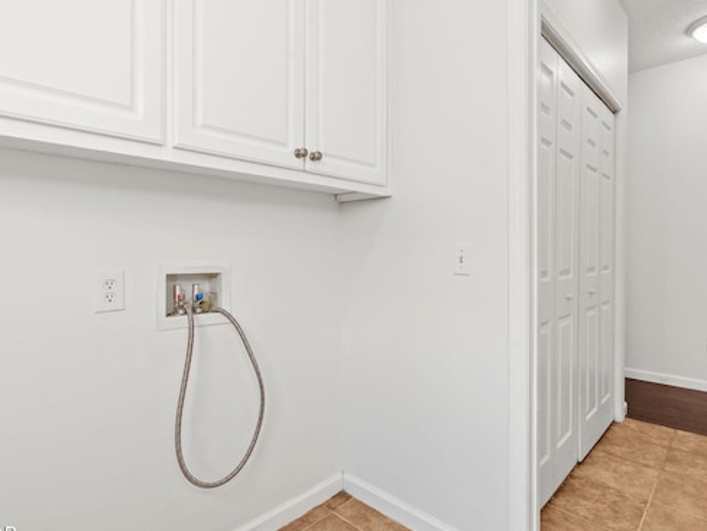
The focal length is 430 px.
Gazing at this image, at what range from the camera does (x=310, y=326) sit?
70.8 inches

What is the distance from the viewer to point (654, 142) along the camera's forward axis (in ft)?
10.9

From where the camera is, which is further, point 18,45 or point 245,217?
point 245,217

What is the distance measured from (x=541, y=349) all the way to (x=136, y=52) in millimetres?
1651

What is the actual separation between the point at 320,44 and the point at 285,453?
1521 millimetres

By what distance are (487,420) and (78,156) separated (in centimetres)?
146

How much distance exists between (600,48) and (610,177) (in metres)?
0.75

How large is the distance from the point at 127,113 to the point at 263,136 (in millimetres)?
370

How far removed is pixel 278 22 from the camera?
1.31 metres

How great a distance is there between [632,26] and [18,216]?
3.54 meters

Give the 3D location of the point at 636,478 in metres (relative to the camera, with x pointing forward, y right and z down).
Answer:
(2.00, 1.35, 1.01)

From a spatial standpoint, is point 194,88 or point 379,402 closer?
point 194,88

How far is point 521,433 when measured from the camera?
53.3 inches

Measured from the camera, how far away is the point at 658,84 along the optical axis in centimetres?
329

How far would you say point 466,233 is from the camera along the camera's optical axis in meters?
1.47

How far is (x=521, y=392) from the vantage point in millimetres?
1347

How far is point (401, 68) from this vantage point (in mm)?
1646

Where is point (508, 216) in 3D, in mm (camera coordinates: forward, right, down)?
(1355, 500, -159)

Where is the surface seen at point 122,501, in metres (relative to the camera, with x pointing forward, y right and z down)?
(1.33, -0.68, 0.69)

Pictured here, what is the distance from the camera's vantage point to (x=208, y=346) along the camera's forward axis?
4.88 ft

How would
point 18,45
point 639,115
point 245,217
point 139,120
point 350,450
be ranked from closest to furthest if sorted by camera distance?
point 18,45, point 139,120, point 245,217, point 350,450, point 639,115

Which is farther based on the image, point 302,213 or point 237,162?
point 302,213

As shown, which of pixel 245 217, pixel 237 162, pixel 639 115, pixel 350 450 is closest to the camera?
pixel 237 162
